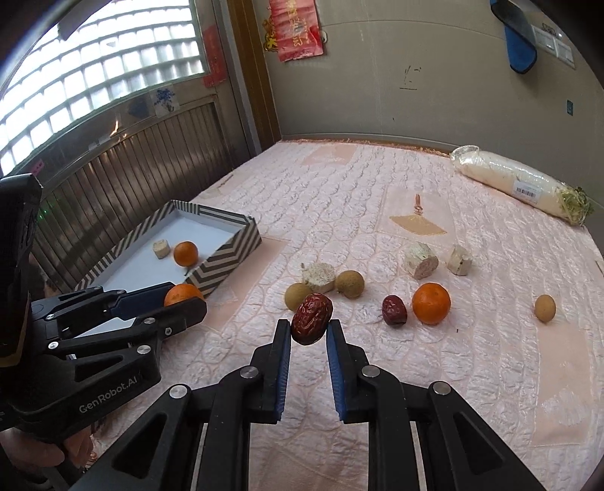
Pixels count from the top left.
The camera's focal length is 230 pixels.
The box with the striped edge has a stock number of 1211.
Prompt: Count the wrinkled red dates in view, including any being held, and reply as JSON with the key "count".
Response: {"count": 2}

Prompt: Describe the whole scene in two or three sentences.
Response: A black gripper holds a wrinkled red date above a pale pink quilted surface scattered with small round fruits and whitish chunks. On the left, a second gripper holds an orange fruit near a striped-edged box that has a few items inside. A long wrapped white item lies toward the back right, near a plain wall.

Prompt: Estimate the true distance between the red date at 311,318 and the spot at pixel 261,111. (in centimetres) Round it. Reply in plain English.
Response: The straight-line distance between the red date at 311,318 and the spot at pixel 261,111 is 80cm.

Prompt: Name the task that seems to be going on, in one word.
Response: Sorting

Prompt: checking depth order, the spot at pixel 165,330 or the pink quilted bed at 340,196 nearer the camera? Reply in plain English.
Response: Of the spot at pixel 165,330 and the pink quilted bed at 340,196, nearest the camera position is the spot at pixel 165,330.

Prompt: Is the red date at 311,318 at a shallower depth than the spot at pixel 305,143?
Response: Yes

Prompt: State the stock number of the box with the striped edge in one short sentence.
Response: The box's stock number is 1211.

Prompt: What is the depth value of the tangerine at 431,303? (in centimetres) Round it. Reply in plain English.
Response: The tangerine at 431,303 is at a depth of 16cm.

